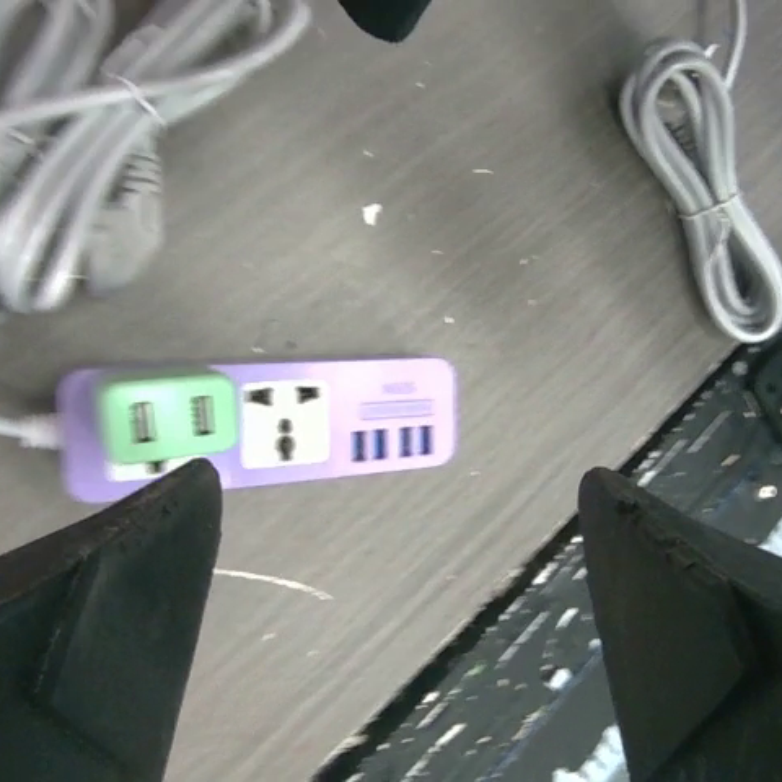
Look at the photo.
To drag the purple power strip away from the green plug, should I pull it leftward in the picture?
Answer: No
Which side of the photo is the green plug on, right or left?
Answer: Left
